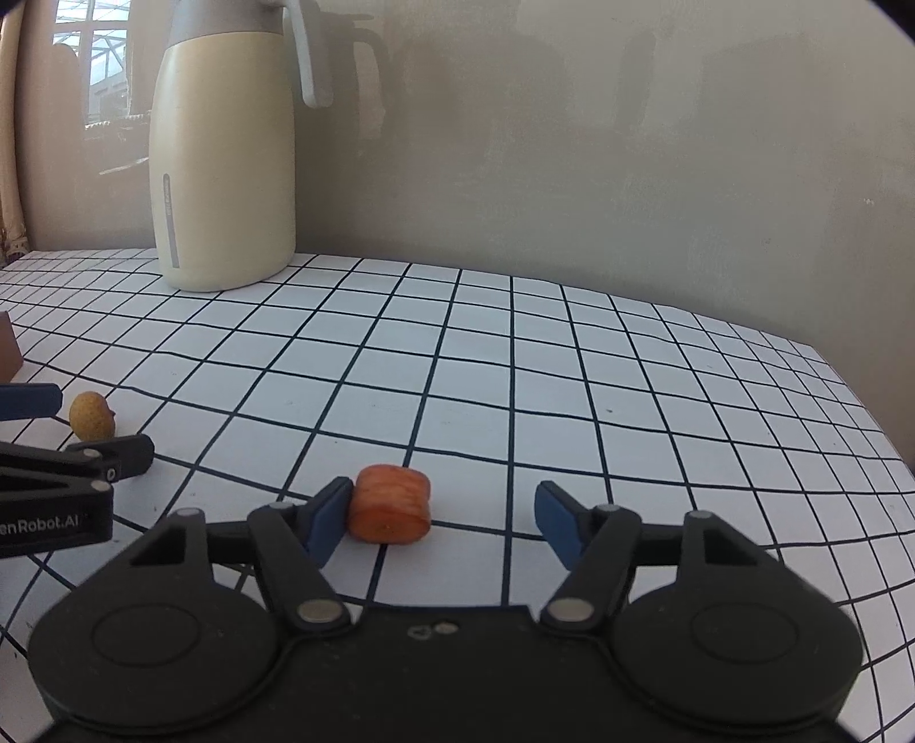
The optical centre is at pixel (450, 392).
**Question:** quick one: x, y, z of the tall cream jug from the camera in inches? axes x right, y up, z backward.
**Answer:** (-6.5, 7.4, -9.3)

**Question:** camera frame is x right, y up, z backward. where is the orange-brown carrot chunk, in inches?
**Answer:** (-0.7, -1.4, -4.9)

